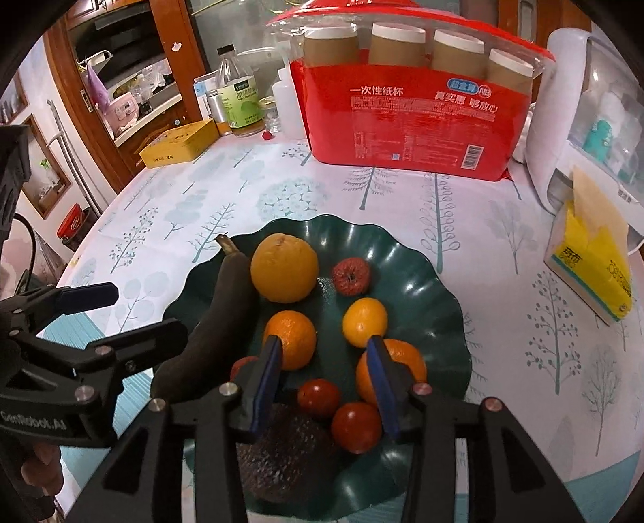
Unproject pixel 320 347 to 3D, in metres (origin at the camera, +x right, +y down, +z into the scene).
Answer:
(-0.001, 0.063, 0.175)

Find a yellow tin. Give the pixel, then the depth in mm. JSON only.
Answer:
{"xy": [181, 142], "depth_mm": 380}

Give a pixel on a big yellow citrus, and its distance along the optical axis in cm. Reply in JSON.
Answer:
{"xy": [284, 268], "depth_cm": 17.0}

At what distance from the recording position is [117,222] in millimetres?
344

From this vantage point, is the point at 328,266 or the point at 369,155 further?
the point at 369,155

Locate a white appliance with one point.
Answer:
(587, 100)

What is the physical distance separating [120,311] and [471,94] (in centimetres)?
47.0

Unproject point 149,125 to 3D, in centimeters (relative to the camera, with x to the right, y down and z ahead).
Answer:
(-95.3, -77.7, 97.5)

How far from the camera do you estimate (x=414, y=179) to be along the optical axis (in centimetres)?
29.0

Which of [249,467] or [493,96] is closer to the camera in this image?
[249,467]

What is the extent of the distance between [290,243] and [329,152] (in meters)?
0.19

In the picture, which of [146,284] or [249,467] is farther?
[146,284]

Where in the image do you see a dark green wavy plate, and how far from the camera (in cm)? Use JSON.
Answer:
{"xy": [421, 260], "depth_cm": 18.6}

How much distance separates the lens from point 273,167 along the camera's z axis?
0.34 meters

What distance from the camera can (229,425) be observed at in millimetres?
60

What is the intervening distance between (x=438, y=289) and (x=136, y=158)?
146.4cm

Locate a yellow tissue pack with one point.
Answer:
(590, 261)

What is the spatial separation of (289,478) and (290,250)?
142 mm

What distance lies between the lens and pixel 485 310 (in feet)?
0.59

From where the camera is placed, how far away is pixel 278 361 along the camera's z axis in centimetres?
10.2

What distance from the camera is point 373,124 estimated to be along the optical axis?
0.816 feet

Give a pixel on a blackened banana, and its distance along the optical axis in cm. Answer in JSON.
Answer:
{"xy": [226, 310], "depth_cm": 17.5}

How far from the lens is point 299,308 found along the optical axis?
19.6 centimetres
